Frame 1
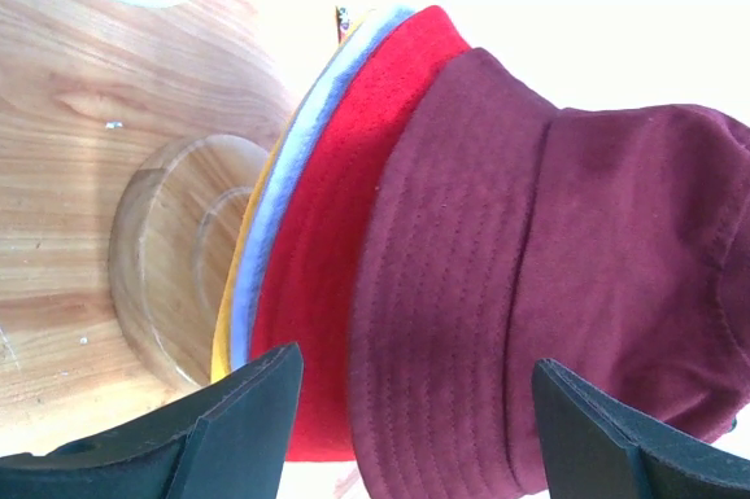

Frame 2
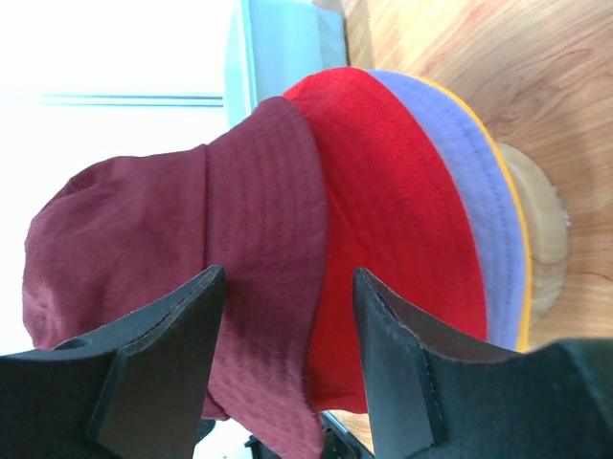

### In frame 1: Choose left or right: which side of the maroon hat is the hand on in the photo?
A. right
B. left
B.

